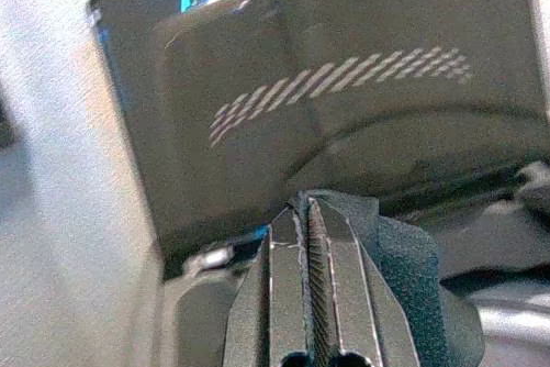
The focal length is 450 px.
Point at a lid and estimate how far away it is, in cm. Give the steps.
Position in the image: (347, 48)
Opposite edges: (124, 115), (530, 9)
Span in the image = √((530 − 124)² + (115 − 9)²) = 420 px
True span ≈ 42.3 cm
Distance from the camera = focal length × true span ÷ span in the image = 450 × 42.3 ÷ 420 = 45.3 cm
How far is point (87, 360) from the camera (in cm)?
55.5
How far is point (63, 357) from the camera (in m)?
0.494
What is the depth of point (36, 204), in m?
0.528
